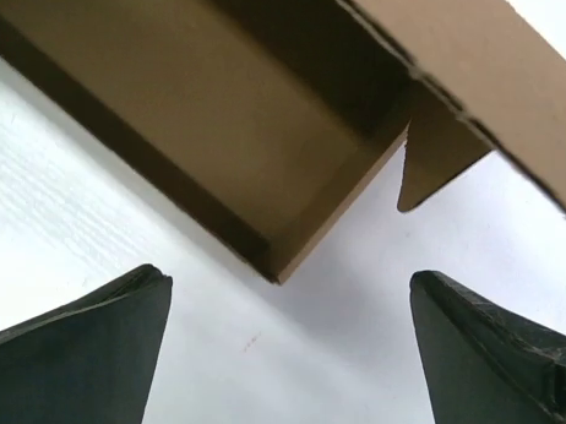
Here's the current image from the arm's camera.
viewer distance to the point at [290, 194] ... 11.1 in
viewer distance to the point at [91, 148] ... 10.3 in
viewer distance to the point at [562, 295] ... 12.7 in
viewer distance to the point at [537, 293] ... 12.5 in
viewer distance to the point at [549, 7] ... 13.1 in
